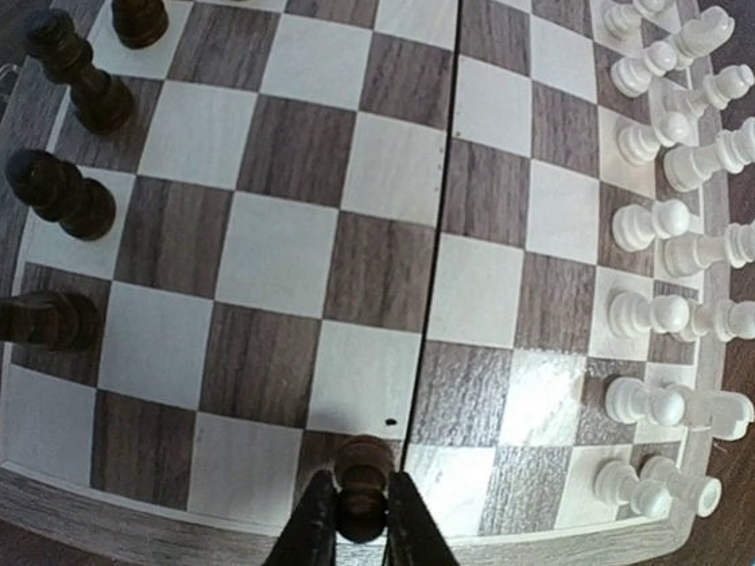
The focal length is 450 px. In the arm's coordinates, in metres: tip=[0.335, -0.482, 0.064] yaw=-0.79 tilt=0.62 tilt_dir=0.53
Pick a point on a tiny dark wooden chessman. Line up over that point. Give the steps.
Tiny dark wooden chessman: at (66, 198)
Going straight down, the gripper lands at: (363, 491)
Gap right in the picture ≈ -0.070 m
Gap up in the picture ≈ 0.063 m
Picture right, in the arm's axes = (cos(yaw), sin(yaw)) = (cos(-0.79), sin(-0.79)) = (0.704, -0.710)
Picture up, in the arm's axes = (-sin(yaw), cos(yaw)) = (0.710, 0.704)
Move = gap right × picture right + gap up × picture up = -0.070 × (0.704, -0.710) + 0.063 × (0.710, 0.704) = (-0.005, 0.094) m
New position = tip + move = (0.335, -0.482) + (-0.005, 0.094) = (0.330, -0.388) m
Distance to move = √((-0.005)² + 0.094²) = 0.094 m
Already lined up (within 0.02 m)? 0.094 ≥ 0.02, so no
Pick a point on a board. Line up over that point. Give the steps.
Board: at (366, 174)
Going straight down, the gripper lands at: (363, 491)
Gap right in the picture ≈ 0.004 m
Gap up in the picture ≈ 0.081 m
Picture right, in the arm's axes = (cos(yaw), sin(yaw)) = (cos(-0.79), sin(-0.79)) = (0.704, -0.710)
Picture up, in the arm's axes = (-sin(yaw), cos(yaw)) = (0.710, 0.704)
Move = gap right × picture right + gap up × picture up = 0.004 × (0.704, -0.710) + 0.081 × (0.710, 0.704) = (0.060, 0.054) m
New position = tip + move = (0.335, -0.482) + (0.060, 0.054) = (0.395, -0.428) m
Distance to move = √(0.060² + 0.054²) = 0.081 m
Already lined up (within 0.02 m)? 0.081 ≥ 0.02, so no
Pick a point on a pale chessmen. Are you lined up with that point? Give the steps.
Pale chessmen: at (635, 225)
Going straight down, the gripper lands at: (363, 491)
Gap right in the picture ≈ 0.097 m
Gap up in the picture ≈ 0.070 m
Picture right, in the arm's axes = (cos(yaw), sin(yaw)) = (cos(-0.79), sin(-0.79)) = (0.704, -0.710)
Picture up, in the arm's axes = (-sin(yaw), cos(yaw)) = (0.710, 0.704)
Move = gap right × picture right + gap up × picture up = 0.097 × (0.704, -0.710) + 0.070 × (0.710, 0.704) = (0.118, -0.020) m
New position = tip + move = (0.335, -0.482) + (0.118, -0.020) = (0.453, -0.502) m
Distance to move = √(0.118² + (-0.020)²) = 0.120 m
Lined up (within 0.02 m)? 0.120 ≥ 0.02, so no
